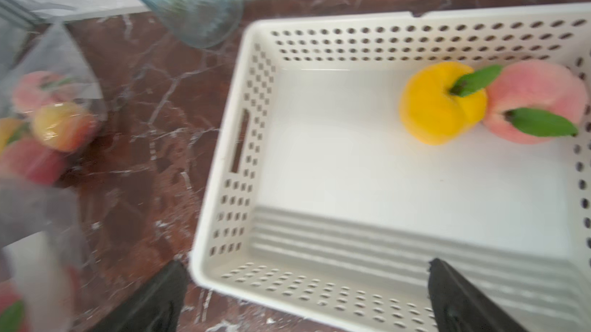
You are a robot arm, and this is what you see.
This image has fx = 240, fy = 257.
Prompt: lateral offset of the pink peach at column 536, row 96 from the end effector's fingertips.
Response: 19.1 cm to the right

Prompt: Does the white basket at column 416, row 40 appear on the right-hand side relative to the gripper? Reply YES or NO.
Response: YES

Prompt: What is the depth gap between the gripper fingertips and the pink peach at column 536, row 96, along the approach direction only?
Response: 13.1 cm

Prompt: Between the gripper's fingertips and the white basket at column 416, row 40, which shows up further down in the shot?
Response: the gripper's fingertips

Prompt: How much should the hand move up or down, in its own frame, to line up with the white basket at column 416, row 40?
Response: 5.3 cm up

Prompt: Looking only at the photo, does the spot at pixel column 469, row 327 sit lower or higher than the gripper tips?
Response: lower

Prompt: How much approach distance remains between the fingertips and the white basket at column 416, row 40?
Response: 20.9 cm

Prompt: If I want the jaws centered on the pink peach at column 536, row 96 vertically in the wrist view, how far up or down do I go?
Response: 2.2 cm up

